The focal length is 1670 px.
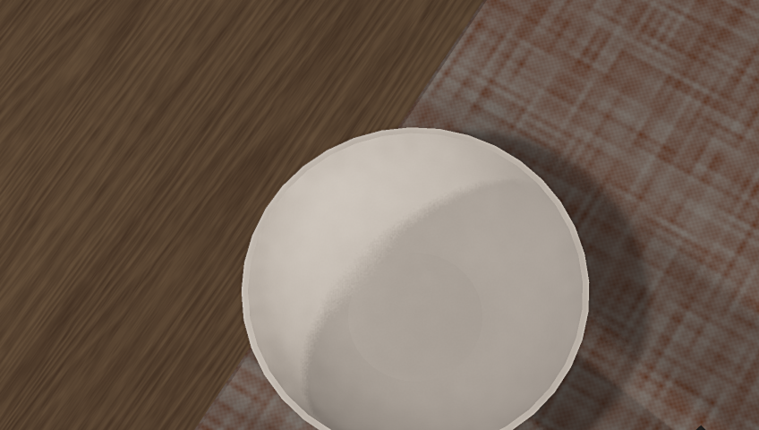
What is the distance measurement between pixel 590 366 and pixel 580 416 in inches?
0.99

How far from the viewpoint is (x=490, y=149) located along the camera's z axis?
0.803 metres

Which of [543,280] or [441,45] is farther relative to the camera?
[441,45]

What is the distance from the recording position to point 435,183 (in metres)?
0.827

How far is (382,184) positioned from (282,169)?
2.608 ft

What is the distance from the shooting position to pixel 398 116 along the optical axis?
163.2 cm

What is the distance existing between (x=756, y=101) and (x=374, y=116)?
2.612ft

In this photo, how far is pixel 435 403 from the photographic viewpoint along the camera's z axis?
0.803 metres

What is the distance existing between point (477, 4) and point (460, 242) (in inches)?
34.38

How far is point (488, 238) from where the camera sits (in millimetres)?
827

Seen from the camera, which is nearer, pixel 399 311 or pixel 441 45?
pixel 399 311

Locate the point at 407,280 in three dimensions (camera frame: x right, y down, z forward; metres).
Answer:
(0.014, 0.033, 0.828)

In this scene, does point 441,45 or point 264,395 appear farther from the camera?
point 441,45

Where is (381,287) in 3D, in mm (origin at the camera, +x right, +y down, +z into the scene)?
(1, 36, 827)

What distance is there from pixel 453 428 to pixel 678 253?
0.492 ft

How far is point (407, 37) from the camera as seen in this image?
65.48 inches

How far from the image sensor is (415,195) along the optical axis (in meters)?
0.830

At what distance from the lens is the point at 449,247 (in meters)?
0.833

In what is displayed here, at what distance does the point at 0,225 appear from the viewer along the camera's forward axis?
160.1 cm

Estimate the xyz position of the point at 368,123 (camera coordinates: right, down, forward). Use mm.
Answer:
(-11, -90, 1631)
